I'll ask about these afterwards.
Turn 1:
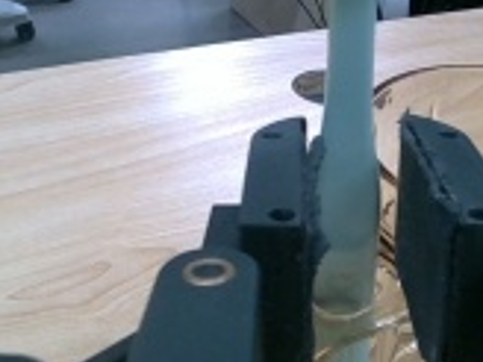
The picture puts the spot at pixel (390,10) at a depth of 156.0 cm.
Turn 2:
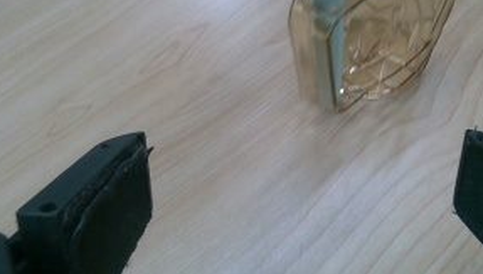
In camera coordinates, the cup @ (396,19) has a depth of 15.6 cm.
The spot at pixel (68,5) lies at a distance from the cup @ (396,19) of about 26.5 cm.
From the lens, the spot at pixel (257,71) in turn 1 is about 39.6 cm away.
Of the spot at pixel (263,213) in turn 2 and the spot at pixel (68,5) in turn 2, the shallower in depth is the spot at pixel (263,213) in turn 2.
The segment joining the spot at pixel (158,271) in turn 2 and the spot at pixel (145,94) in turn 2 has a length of 11.3 cm.
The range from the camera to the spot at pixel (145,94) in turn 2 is 24.3 cm.
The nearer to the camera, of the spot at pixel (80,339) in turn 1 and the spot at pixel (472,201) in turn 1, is the spot at pixel (472,201) in turn 1.
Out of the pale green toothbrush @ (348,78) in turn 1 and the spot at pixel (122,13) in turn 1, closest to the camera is the pale green toothbrush @ (348,78) in turn 1.
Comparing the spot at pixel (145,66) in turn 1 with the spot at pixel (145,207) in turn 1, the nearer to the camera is the spot at pixel (145,207) in turn 1.
